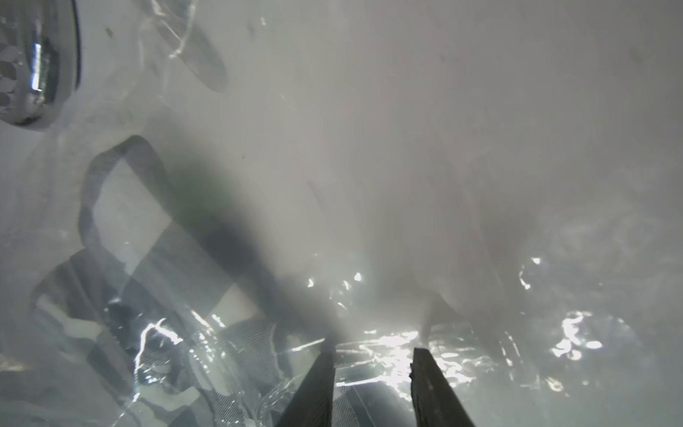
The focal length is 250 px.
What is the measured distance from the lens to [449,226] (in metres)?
0.093

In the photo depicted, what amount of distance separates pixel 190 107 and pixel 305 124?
6.6 centimetres

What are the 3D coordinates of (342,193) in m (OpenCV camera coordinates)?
(0.001, -0.008, 0.106)

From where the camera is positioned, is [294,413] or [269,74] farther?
[269,74]

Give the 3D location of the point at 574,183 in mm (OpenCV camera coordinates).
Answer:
(72, -8, 74)

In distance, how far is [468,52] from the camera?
0.081 meters

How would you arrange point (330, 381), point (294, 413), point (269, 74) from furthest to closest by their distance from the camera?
point (269, 74) → point (330, 381) → point (294, 413)

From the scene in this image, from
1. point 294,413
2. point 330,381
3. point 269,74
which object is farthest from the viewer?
point 269,74

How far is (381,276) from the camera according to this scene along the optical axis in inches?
4.24

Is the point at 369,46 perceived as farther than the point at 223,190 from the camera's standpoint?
No

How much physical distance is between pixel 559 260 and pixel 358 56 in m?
0.098

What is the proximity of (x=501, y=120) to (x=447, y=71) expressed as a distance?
0.024 meters

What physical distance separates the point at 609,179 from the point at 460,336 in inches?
2.73

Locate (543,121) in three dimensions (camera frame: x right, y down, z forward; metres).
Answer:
(0.063, -0.027, 0.075)

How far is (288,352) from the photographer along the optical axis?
13.2cm

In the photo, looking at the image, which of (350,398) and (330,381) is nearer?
(330,381)

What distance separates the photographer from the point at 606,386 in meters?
0.080

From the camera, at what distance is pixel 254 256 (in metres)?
0.129

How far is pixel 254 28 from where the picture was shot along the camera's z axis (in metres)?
0.108

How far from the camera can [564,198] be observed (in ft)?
0.249

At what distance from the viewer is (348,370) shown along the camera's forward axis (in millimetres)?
117

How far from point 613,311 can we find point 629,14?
8.0 cm

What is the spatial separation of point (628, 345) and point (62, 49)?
31.0 centimetres
